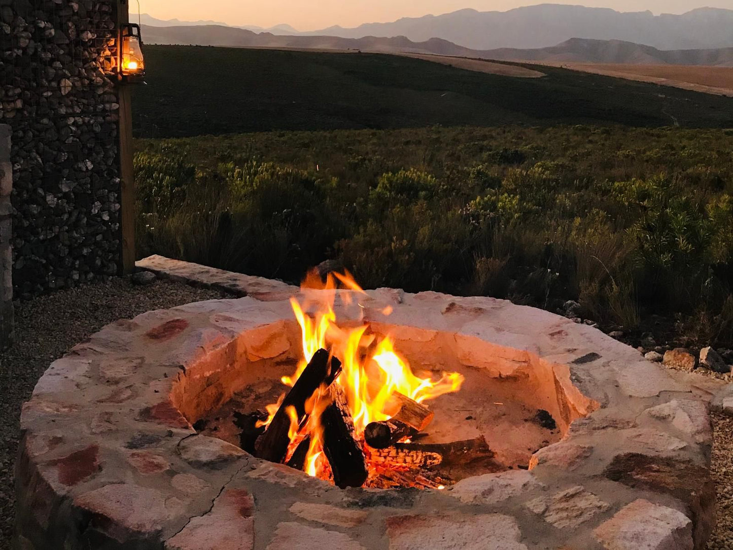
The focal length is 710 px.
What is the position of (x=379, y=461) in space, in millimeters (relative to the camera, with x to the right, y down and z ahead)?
(59, 831, 3156)

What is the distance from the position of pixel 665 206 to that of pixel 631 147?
12128mm

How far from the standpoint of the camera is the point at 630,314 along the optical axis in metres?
5.47

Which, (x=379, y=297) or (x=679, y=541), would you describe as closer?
(x=679, y=541)

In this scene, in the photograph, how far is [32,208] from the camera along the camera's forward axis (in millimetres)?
5453

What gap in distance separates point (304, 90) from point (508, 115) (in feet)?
39.4

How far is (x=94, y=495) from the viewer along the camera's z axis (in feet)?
7.09

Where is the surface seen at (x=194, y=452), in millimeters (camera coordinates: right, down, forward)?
(-605, 625, 2490)

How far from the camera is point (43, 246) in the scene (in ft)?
18.4

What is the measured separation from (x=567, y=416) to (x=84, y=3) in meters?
4.80

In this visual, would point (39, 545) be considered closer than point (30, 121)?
Yes

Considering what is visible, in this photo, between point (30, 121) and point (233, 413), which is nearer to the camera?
point (233, 413)

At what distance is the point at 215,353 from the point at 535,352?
60.1 inches

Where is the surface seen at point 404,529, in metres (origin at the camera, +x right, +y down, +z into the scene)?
(0.11, 0.76, 2.11)

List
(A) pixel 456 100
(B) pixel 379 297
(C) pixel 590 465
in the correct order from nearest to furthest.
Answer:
(C) pixel 590 465 < (B) pixel 379 297 < (A) pixel 456 100

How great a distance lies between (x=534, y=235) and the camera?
290 inches

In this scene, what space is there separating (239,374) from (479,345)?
4.05 ft

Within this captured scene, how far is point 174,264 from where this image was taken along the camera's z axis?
6.44m

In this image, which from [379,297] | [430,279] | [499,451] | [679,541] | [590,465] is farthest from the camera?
[430,279]

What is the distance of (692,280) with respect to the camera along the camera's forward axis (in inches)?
229

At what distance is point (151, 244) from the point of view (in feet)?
24.0

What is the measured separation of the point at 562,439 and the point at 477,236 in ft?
16.0

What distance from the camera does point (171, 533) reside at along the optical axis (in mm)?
2031
